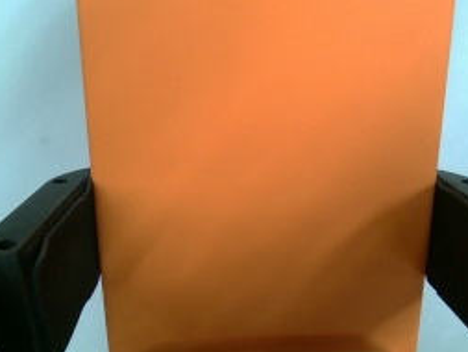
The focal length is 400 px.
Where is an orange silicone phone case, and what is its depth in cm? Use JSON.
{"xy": [265, 73], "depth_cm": 7.5}
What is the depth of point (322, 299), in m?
0.088
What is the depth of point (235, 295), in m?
0.085
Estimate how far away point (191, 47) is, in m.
0.073
